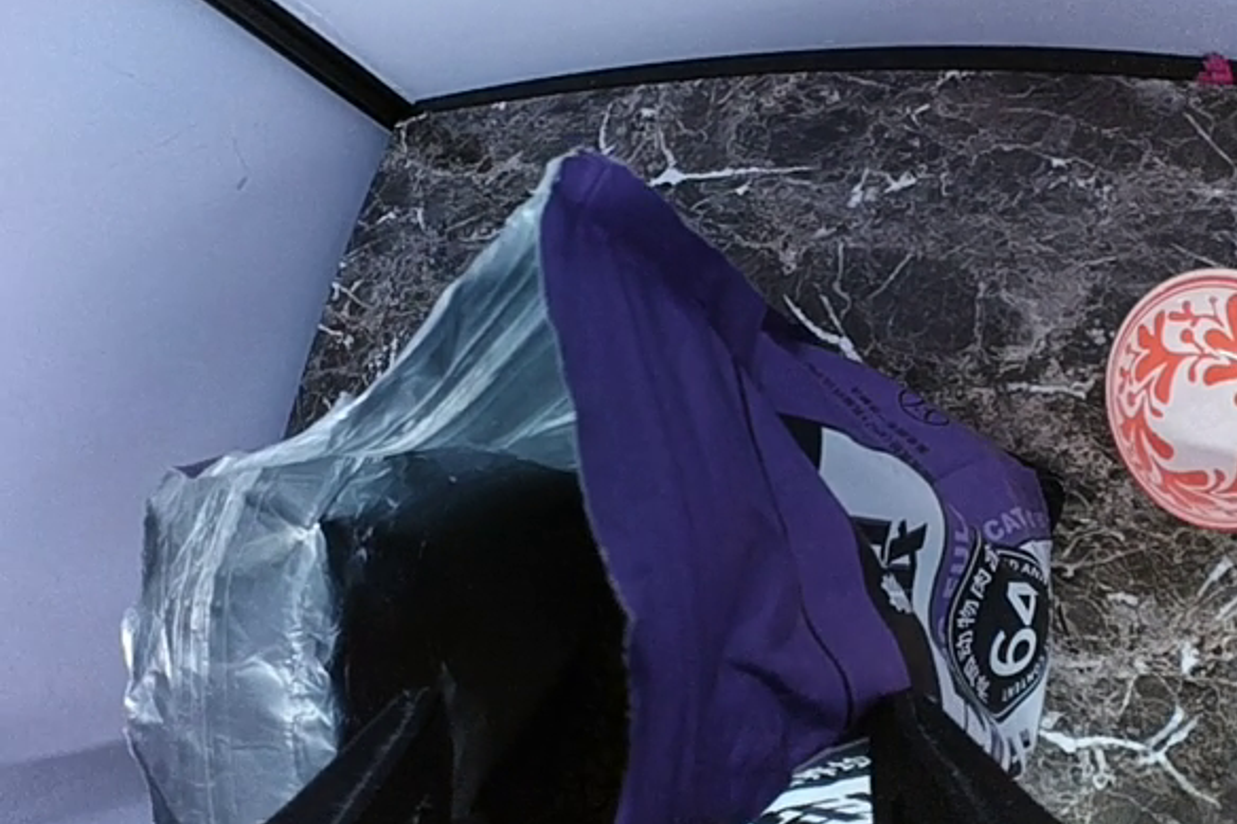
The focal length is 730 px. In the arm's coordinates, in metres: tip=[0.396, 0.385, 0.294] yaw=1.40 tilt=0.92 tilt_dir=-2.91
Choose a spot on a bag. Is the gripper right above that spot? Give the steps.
Bag: pixel (623, 513)
Going straight down, the gripper lands at: (921, 650)
Error right in the image ≈ 0.010 m (as if seen from straight overhead; perspective puts the point's pixel left of the landing spot)
Error up in the image ≈ 0.027 m
Image right, in the arm's axes = (cos(yaw), sin(yaw)) = (cos(1.40), sin(1.40)) = (0.170, 0.985)
Image up, in the arm's axes = (-sin(yaw), cos(yaw)) = (-0.985, 0.170)
Move = error right × image right + error up × image up = 0.010 × (0.170, 0.985) + 0.027 × (-0.985, 0.170) = (-0.025, 0.014) m
New position = tip + move = (0.396, 0.385) + (-0.025, 0.014) = (0.371, 0.399) m
Length of the move = √((-0.025)² + 0.014²) = 0.029 m
Lined up (within 0.02 m)? 0.029 ≥ 0.02, so no
